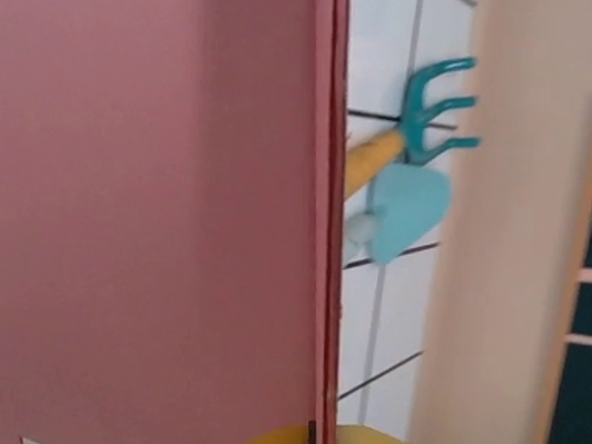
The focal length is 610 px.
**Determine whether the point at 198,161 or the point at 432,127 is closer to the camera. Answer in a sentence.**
Looking at the point at 198,161 and the point at 432,127, what sits nearer the lens is the point at 198,161.

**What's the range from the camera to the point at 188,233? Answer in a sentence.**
The camera is separated from the point at 188,233 by 15.5 cm.

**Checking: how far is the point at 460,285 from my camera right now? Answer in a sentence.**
The camera sees the point at 460,285 at a depth of 55.3 cm.

